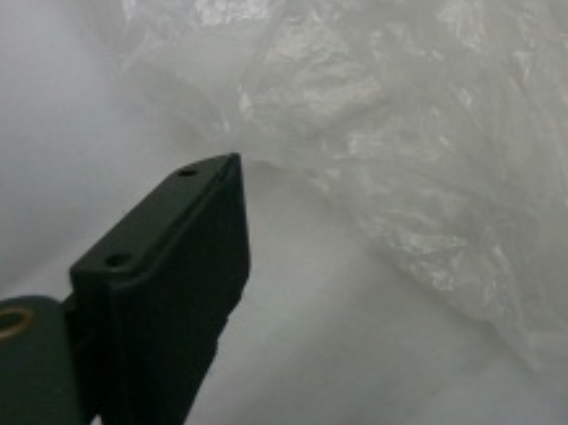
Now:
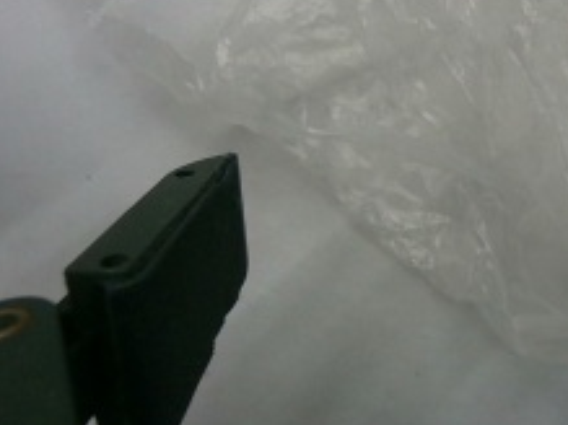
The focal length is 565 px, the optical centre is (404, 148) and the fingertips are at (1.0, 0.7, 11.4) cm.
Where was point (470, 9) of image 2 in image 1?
[479, 35]
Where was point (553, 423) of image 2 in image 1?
out of view
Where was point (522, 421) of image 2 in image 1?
out of view
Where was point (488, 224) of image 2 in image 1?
[503, 245]
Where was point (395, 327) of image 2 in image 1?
[415, 347]
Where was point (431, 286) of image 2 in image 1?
[449, 307]
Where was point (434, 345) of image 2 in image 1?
[451, 365]
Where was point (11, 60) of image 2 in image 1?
[51, 105]
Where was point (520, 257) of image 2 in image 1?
[536, 275]
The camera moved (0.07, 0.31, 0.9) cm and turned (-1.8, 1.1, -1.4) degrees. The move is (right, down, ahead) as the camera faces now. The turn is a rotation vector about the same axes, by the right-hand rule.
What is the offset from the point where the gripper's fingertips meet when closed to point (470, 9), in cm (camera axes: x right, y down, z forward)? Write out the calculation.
Match in image 1: (479, 35)
Lens distortion: small
With the camera's turn undone = (479, 35) rotated by (1.8, -1.1, 1.4) degrees = (471, 18)
Parallax in y = 18 - 9 = 9 px, too small to triangulate
Depth by eye ~ 16.9 cm
Right of the camera = (x - centre x) * depth / focal length = (470 - 404) * 16.9 / 565 = 2.0 cm
Down from the camera = (y - centre y) * depth / focal length = (9 - 148) * 16.9 / 565 = -4.2 cm
From the fingertips = (right, down, depth) - fingertips = (2.0, -4.2, 16.9) - (1.0, 0.7, 11.4) = (1.0, -4.9, 5.5) cm
If I closed now, would that point be between the fingertips? no
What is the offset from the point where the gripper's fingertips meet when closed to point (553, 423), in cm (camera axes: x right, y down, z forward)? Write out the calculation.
Match in image 1: out of view, so can't triangulate
Depth by eye ~ 11.9 cm
Right of the camera = (x - centre x) * depth / focal length = (553 - 404) * 11.9 / 565 = 3.1 cm
Down from the camera = (y - centre y) * depth / focal length = (423 - 148) * 11.9 / 565 = 5.8 cm
From the fingertips = (right, down, depth) - fingertips = (3.1, 5.8, 11.9) - (1.0, 0.7, 11.4) = (2.1, 5.1, 0.5) cm
If I closed now, would that point be between the fingertips? no
